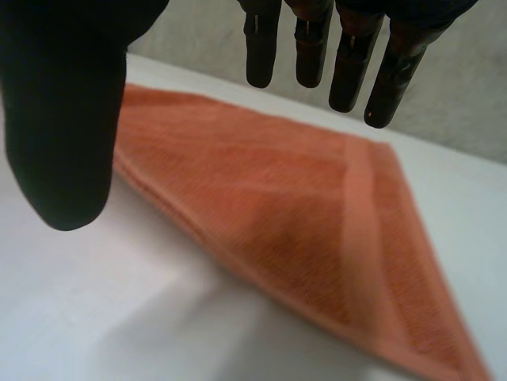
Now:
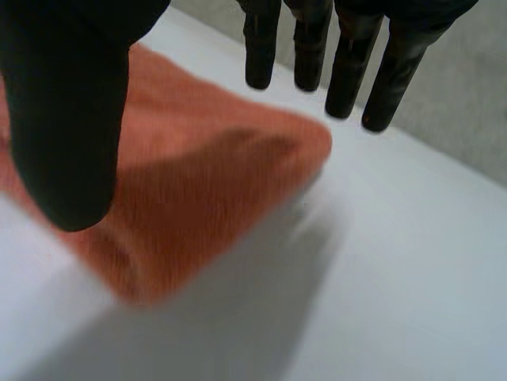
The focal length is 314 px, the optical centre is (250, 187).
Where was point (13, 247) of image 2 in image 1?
[97, 353]
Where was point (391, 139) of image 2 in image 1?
[418, 156]
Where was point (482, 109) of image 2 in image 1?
out of view
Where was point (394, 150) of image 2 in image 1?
[424, 168]
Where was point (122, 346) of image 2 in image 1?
out of view
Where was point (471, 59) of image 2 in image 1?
[484, 63]
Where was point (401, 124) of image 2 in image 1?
[425, 137]
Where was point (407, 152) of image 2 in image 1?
[438, 166]
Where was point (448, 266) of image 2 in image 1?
out of view
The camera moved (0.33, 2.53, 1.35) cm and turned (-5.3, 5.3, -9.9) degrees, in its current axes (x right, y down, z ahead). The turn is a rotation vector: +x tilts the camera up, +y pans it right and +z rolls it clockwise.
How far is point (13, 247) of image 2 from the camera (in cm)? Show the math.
Match in image 1: (97, 353)
Lens distortion: small
Corrected for the turn = (97, 353) rotated by (5.3, -5.3, 9.9) degrees = (42, 294)
Disparity in y = 294 - 247 = 47 px
Pixels from centre = 294 - 187 = 107 px
Depth = (focal length · move down - pixels from centre · move ahead) / disparity = (314 · 2.53 - 107 · 1.35) / 47 = (794.42 - 144.45) / 47 = 649.97 / 47 = 13.8 cm
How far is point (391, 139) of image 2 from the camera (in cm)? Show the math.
Match in image 1: (418, 156)
Lens distortion: small
Corrected for the turn = (418, 156) rotated by (5.3, -5.3, 9.9) degrees = (389, 155)
Disparity in y = 155 - 139 = 16 px
Pixels from centre = 155 - 187 = -32 px
Depth = (focal length · move down - pixels from centre · move ahead) / disparity = (314 · 2.53 - (-32) · 1.35) / 16 = (794.42 - (-43.2)) / 16 = 837.62 / 16 = 52.4 cm
